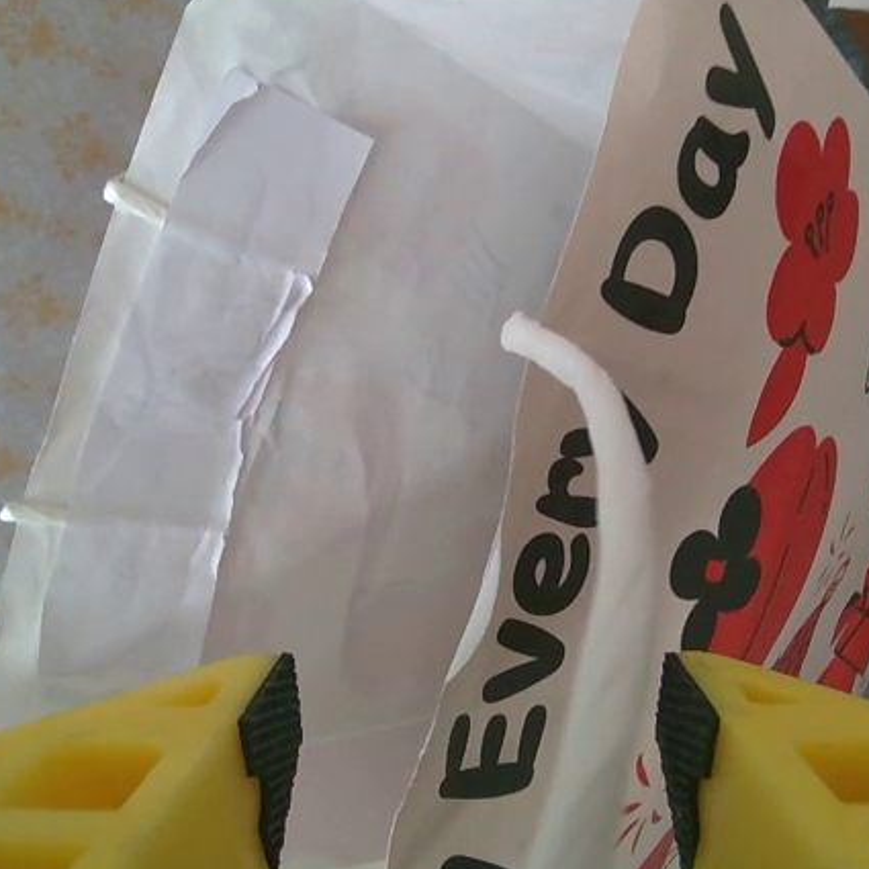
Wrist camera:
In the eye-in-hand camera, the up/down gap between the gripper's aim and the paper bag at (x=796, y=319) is 23mm up.
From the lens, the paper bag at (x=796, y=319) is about 138mm away.
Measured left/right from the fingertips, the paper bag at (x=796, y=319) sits 55mm to the right.
